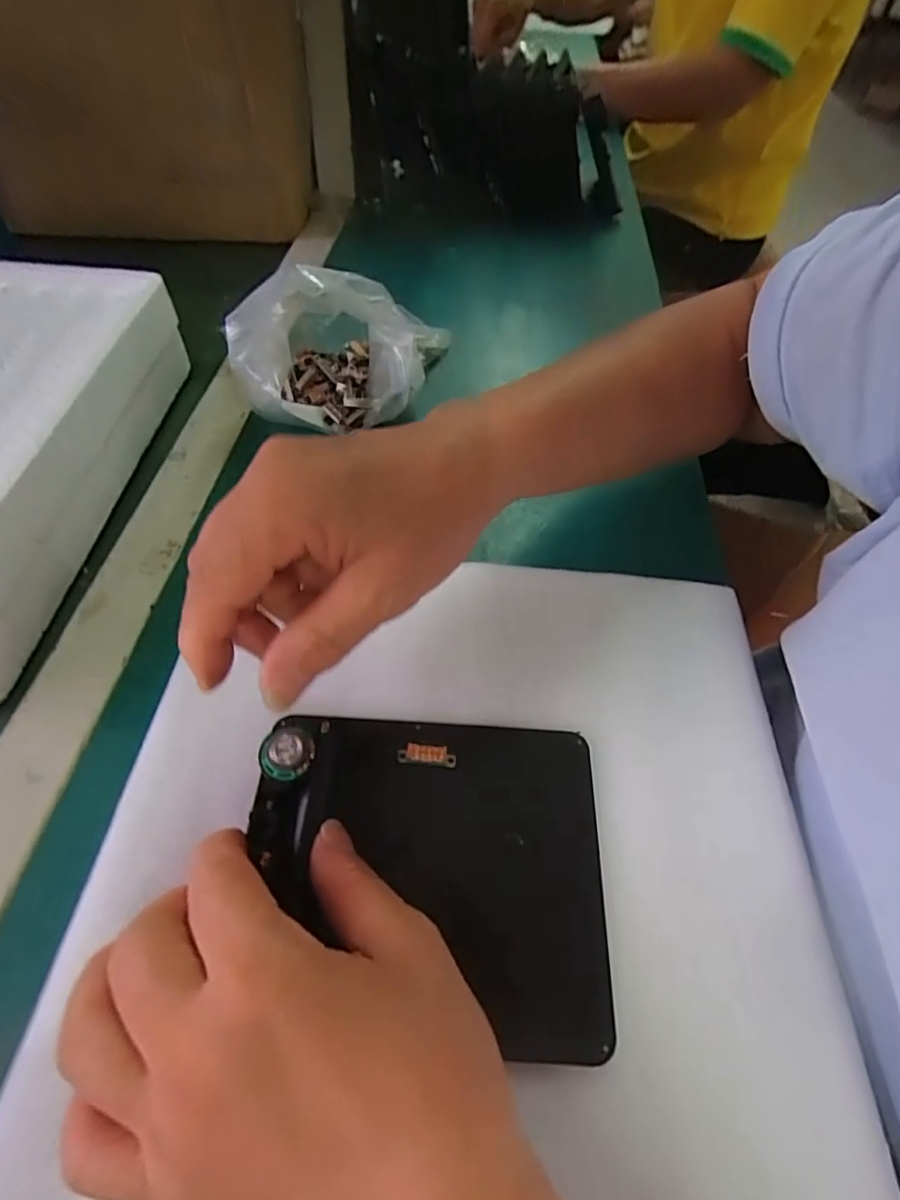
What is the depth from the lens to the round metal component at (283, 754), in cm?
21.7
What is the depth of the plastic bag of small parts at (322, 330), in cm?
35.8
